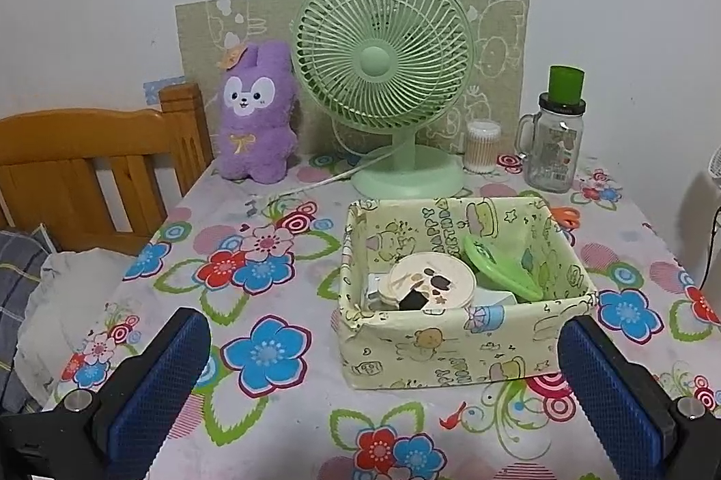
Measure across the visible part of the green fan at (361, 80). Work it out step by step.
Real size ≈ 20.7 cm
Opposite edges: (299, 80), (466, 80)
Size in the image = 466 - 299 = 167 px
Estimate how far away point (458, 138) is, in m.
0.731
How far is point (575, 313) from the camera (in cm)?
28.3
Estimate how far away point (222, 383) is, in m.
0.330
